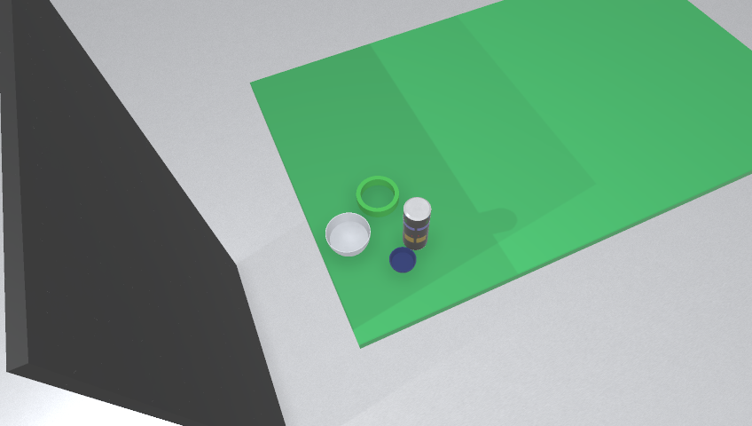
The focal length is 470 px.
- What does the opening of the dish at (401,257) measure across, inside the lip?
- 5 cm.
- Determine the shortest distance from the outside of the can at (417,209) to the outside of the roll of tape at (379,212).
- 6 cm.
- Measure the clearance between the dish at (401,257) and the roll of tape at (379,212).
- 9 cm.
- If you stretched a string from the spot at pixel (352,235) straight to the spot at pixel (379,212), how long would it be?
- 8 cm.
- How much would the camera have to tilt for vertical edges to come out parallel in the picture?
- 59 deg.
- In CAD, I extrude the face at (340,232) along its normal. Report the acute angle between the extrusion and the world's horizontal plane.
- 90 deg.
